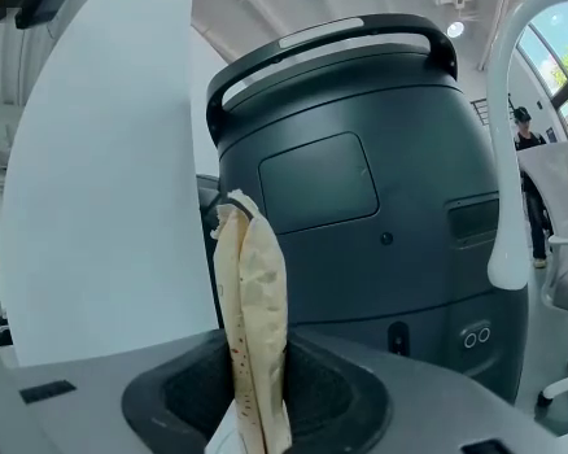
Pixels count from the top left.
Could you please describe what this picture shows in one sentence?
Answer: A gripper holds a crumpled, cream-coloured wrapper in front of a large dark machine with a handle along its top, while a person in dark clothes stands in the background on the right.
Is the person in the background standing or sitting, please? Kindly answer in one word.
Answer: Standing
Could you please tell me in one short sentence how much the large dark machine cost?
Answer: I'm sorry, but the photo doesn't show its price, so I can't tell.
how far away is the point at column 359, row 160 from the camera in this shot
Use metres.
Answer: 0.256 m
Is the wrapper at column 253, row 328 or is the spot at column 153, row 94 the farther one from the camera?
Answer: the spot at column 153, row 94
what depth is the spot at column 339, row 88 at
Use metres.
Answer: 0.272 m
